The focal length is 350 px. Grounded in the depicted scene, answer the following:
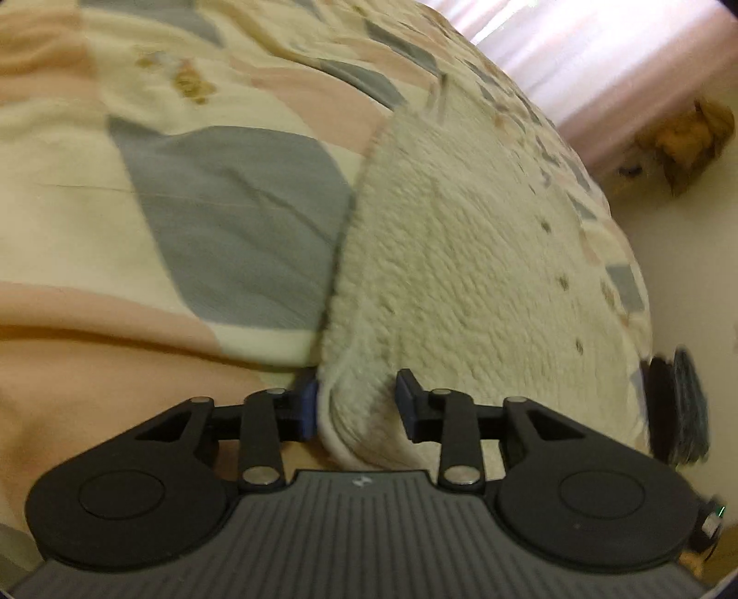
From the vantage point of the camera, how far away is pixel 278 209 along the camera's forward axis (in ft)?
0.52

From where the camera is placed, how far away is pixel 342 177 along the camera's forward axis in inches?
7.50

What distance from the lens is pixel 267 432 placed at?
7.8 centimetres

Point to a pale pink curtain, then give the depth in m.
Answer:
(600, 69), 1.237 m

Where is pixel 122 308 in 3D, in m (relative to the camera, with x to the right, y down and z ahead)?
(-0.081, 0.005, 0.096)

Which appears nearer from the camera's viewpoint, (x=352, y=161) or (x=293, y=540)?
(x=293, y=540)

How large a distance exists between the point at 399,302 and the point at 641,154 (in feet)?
7.61

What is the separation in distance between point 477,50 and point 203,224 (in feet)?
3.87

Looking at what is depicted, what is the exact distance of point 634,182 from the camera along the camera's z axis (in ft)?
5.18

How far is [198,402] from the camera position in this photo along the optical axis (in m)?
0.09

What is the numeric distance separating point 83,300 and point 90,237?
3.2 centimetres

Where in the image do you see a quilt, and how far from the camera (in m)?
[222, 198], 0.145 m

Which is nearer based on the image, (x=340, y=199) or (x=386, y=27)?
(x=340, y=199)

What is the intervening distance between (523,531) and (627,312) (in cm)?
79.7

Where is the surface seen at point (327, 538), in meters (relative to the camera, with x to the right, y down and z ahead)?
(-0.005, 0.039, 0.044)

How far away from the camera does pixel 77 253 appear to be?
0.312ft

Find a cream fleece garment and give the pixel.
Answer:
(461,258)

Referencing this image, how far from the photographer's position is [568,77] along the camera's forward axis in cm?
135.5

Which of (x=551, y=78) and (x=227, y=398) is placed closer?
(x=227, y=398)

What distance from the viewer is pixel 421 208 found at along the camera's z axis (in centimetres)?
20.1
